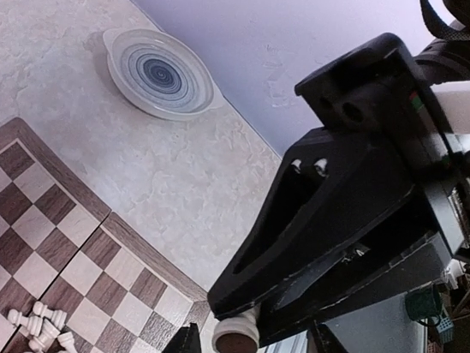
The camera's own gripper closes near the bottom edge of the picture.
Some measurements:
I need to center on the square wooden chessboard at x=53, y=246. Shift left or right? left
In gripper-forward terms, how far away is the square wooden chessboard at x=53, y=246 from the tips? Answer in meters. 0.114 meters
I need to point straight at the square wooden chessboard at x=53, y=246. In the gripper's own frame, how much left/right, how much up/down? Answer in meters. left by 0.169 meters / down by 0.053 meters
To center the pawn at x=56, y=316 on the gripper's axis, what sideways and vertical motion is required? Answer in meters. left by 0.148 meters / down by 0.081 meters
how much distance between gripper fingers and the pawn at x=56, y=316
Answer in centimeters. 17.9 centimeters
